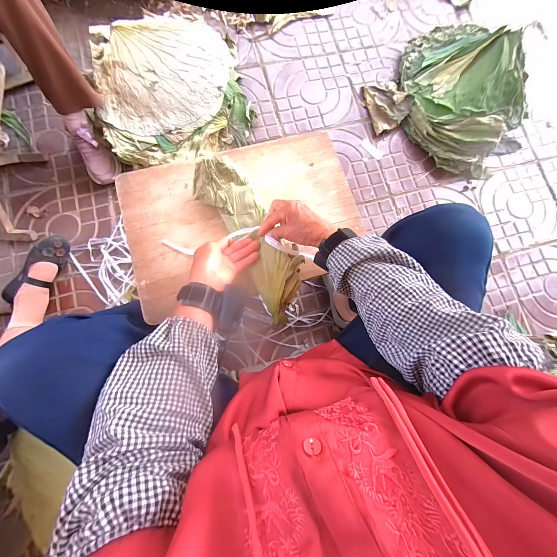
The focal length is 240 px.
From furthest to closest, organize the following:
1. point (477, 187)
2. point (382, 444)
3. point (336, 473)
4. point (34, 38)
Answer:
point (477, 187) → point (34, 38) → point (382, 444) → point (336, 473)

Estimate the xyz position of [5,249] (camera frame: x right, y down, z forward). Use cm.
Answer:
(-84.5, -8.9, 74.7)

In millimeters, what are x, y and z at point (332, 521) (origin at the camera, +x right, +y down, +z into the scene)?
(33, 149, 148)

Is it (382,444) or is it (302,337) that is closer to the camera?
(382,444)

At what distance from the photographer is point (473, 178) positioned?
879 mm

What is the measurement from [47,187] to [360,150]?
41.85 inches

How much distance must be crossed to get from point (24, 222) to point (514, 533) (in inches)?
46.89

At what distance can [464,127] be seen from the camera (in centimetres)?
80.7

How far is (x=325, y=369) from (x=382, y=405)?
0.372 ft

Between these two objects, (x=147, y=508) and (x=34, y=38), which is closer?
(x=147, y=508)

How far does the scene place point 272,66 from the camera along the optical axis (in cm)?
89.3

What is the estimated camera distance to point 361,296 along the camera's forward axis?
34.8 centimetres

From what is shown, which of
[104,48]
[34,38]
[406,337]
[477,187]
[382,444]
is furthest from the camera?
[477,187]

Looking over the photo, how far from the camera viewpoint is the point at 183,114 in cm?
73.7

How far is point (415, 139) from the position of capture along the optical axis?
2.827 feet

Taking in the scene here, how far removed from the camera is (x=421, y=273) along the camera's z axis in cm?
32.6

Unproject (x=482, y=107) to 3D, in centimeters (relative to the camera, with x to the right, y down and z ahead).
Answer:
(66.0, -55.2, 77.9)

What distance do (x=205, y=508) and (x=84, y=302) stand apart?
2.555 feet

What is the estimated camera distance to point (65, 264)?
742 millimetres

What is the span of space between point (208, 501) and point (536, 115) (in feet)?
5.090

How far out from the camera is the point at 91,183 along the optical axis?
80.0 cm

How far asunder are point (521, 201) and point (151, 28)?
1.383 metres

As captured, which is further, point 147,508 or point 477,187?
point 477,187
